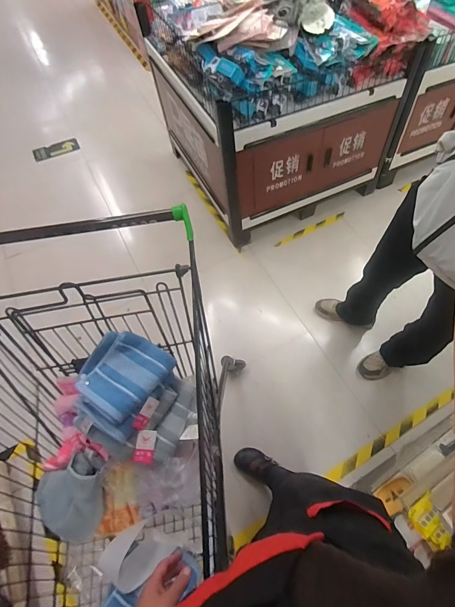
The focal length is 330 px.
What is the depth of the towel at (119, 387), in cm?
77.6
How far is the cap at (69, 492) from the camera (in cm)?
77.0
